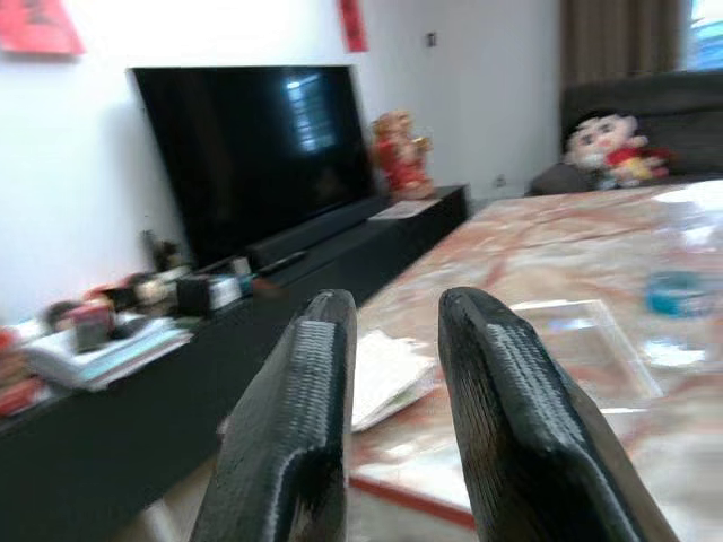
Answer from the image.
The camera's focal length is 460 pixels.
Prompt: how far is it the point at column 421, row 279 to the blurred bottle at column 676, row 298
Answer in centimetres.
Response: ~36.0 centimetres

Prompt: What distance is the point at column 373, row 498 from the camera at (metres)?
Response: ~0.319 metres

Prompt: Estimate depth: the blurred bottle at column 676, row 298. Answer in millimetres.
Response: ~347 millimetres

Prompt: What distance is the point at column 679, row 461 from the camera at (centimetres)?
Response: ~28.1 centimetres

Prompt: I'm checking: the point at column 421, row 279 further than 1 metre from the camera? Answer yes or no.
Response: no

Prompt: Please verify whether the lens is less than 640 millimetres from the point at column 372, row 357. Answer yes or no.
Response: yes

